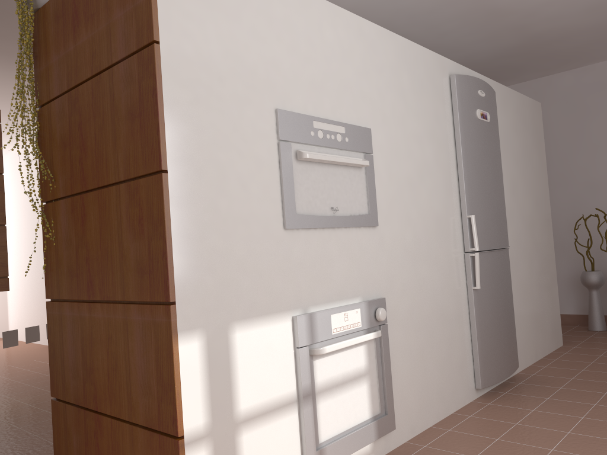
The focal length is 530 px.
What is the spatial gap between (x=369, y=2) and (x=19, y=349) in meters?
5.44

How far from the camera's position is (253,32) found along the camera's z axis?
1927 millimetres

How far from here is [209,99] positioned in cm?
175

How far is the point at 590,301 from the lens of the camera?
482cm

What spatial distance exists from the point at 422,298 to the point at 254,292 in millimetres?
1160

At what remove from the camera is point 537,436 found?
241cm

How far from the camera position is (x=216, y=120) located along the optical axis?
1.76 meters

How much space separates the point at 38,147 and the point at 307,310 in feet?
4.08

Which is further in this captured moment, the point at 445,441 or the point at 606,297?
the point at 606,297

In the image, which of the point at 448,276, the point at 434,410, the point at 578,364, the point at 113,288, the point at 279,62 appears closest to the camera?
the point at 113,288

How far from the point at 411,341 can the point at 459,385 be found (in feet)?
1.86

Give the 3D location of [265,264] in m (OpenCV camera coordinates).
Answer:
(-0.14, 0.13, 1.88)

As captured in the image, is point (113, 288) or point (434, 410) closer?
point (113, 288)

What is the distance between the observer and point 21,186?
677 cm

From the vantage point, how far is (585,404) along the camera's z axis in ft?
9.19

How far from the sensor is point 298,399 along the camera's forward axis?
1.95m

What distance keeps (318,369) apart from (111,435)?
774mm

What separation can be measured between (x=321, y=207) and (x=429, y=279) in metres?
0.92

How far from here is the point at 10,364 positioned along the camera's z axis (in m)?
5.24

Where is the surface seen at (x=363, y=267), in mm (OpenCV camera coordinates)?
(262, 176, 2315)

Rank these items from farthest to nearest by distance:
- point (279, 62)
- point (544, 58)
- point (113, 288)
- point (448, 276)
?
point (544, 58)
point (448, 276)
point (279, 62)
point (113, 288)

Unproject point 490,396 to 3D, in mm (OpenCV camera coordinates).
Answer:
(1087, 984, 3055)

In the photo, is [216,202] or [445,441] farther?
[445,441]
